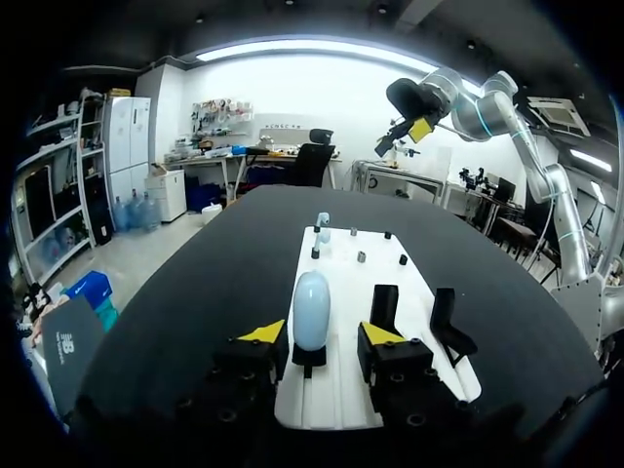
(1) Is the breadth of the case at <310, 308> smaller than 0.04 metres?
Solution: Yep.
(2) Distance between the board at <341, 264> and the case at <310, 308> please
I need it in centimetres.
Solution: 14.4
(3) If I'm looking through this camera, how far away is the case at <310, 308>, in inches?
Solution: 4.5
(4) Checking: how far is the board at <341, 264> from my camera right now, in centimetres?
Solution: 25.5
